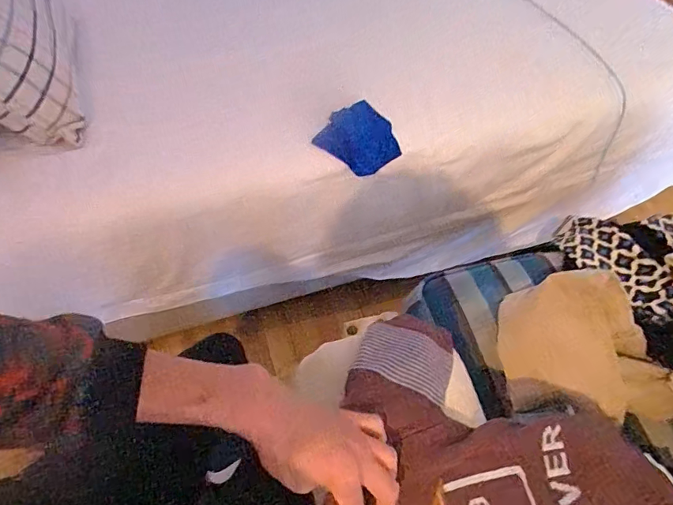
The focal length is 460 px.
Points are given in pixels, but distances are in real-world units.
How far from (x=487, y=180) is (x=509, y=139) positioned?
0.348 feet

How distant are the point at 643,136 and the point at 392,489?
1004 mm

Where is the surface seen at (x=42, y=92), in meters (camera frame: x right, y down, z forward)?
(-0.511, -0.278, 0.805)

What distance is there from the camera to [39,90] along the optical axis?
79.8 cm

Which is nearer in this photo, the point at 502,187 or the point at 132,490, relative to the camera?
the point at 132,490

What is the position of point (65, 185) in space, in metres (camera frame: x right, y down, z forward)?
(-0.494, -0.123, 0.847)

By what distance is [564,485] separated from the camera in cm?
45.7

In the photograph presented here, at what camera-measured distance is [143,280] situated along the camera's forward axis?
92.5cm

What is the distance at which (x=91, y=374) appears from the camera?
0.990 feet

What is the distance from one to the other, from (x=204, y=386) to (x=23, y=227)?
0.693m

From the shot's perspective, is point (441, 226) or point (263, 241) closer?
point (263, 241)

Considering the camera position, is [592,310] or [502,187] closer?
[592,310]

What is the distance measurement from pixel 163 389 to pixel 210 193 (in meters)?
0.564

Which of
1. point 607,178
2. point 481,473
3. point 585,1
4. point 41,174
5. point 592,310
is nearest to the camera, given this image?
point 481,473

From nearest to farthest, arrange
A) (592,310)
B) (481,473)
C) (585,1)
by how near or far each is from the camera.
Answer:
(481,473)
(592,310)
(585,1)

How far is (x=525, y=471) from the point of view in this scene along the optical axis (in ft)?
1.493

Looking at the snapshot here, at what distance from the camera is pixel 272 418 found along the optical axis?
362 mm

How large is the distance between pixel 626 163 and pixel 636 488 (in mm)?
841

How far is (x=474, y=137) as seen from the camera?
923 mm

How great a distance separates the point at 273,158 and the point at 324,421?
0.584m

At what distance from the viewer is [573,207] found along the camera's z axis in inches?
46.29

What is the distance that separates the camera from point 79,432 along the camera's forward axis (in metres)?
0.296

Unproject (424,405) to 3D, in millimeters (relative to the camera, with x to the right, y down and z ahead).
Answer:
(85, 148, 449)
